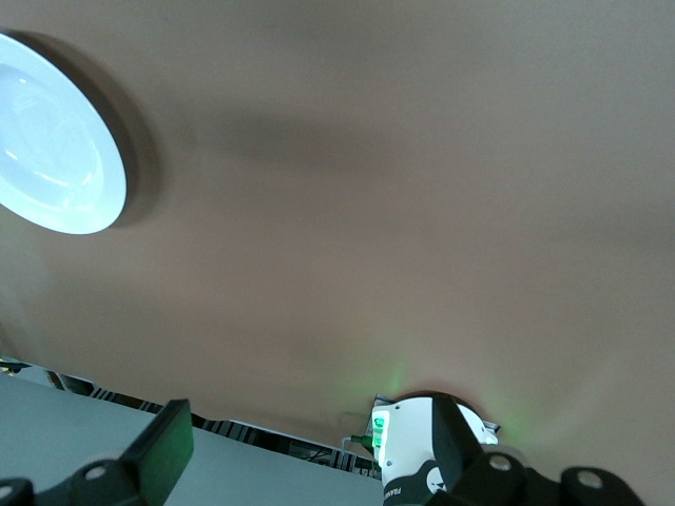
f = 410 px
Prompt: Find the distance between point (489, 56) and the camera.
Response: around 30.9 cm

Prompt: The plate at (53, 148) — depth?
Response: around 44.5 cm

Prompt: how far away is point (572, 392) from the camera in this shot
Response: around 51.3 cm

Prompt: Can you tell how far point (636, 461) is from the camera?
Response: around 57.0 cm

